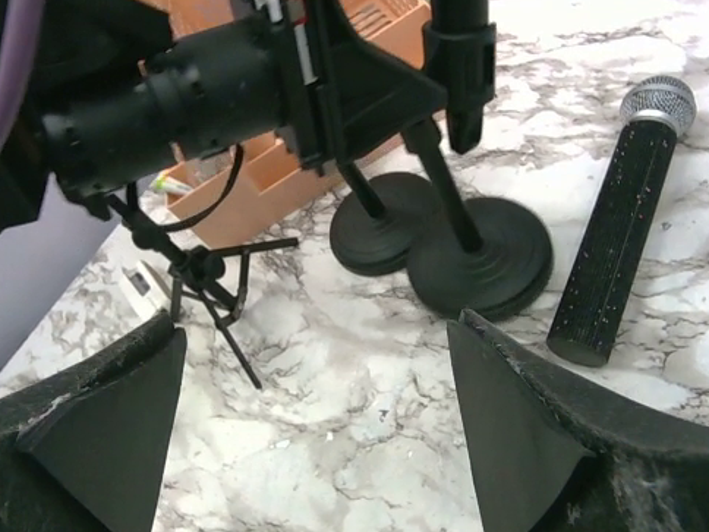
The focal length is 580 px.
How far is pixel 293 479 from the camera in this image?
43.4 centimetres

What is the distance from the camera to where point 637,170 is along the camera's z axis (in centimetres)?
40.5

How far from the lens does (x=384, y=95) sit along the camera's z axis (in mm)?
315

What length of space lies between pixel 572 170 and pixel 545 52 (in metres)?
0.17

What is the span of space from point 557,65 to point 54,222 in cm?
65.5

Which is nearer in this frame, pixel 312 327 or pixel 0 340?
pixel 312 327

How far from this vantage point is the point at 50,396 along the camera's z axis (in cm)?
9.0

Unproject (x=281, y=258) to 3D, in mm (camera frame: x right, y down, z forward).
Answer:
(-74, -8, 583)

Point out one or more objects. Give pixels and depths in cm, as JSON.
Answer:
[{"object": "silver-head mic", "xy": [618, 238], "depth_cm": 38.6}]

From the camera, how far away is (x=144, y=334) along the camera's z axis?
12.2cm

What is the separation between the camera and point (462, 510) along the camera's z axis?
36.8 centimetres

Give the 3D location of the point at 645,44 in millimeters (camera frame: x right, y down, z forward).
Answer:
(266, -203, 524)

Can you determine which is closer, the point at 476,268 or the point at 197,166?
the point at 476,268

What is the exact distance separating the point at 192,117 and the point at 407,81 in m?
0.12

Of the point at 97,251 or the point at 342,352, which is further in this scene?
the point at 97,251

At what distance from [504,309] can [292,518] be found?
0.21m

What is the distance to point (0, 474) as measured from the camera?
6.8cm

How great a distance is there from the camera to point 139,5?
0.23 meters
